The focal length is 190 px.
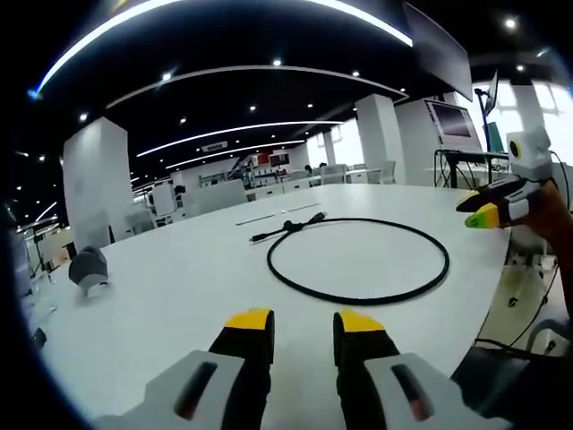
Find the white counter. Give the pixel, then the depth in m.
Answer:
(160,296), 0.203 m

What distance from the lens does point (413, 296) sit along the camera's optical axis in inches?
5.29

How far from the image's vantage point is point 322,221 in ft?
1.319

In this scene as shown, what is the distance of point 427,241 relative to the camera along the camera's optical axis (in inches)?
9.04

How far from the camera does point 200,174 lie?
5480 millimetres

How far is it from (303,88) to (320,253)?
434.6cm

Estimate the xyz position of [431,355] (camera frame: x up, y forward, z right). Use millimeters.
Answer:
(-89, 78, 87)

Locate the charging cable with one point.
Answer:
[358,259]

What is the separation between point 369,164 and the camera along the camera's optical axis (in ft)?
14.398

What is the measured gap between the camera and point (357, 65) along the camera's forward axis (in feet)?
8.272

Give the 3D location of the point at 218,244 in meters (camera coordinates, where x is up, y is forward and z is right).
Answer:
(-0.053, 0.406, -0.189)

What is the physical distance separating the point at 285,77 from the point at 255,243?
3.755 metres

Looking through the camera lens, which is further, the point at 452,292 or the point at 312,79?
the point at 312,79

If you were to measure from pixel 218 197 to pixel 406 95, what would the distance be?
16.676 feet

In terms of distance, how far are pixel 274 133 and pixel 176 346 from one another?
642.4 centimetres

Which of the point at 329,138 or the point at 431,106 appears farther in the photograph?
the point at 329,138

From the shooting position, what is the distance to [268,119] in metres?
4.955

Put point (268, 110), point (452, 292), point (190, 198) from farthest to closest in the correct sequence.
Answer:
point (268, 110) > point (190, 198) > point (452, 292)

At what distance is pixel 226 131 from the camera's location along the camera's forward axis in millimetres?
4555
